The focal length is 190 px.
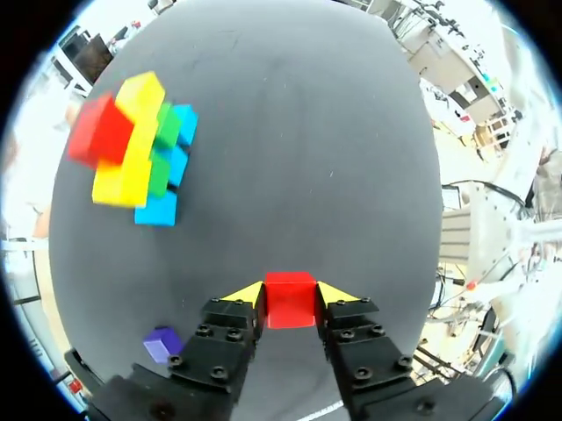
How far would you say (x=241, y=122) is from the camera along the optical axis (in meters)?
0.172

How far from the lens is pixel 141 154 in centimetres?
8.6

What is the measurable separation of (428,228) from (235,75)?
31.7 cm

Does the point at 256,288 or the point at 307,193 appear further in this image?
the point at 307,193

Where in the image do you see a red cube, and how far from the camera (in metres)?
(289, 300), 0.101 metres

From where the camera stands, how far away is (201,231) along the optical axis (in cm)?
15.7

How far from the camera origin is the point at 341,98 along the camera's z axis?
0.194 meters

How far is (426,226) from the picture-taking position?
195 mm

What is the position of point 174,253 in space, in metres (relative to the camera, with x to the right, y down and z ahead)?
(-0.111, 0.038, 0.151)

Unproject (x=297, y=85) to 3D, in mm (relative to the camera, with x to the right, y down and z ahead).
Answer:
(10, -158, 186)

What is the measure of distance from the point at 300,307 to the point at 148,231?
6.37 inches

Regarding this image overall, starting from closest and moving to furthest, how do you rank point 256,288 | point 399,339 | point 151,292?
point 256,288 → point 151,292 → point 399,339

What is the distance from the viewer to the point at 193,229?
0.512 ft

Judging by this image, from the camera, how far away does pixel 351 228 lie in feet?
0.584

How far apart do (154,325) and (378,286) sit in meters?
0.256

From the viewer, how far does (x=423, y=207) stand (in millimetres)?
197

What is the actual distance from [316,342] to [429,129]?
1.151ft

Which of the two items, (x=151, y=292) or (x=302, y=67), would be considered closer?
(x=151, y=292)
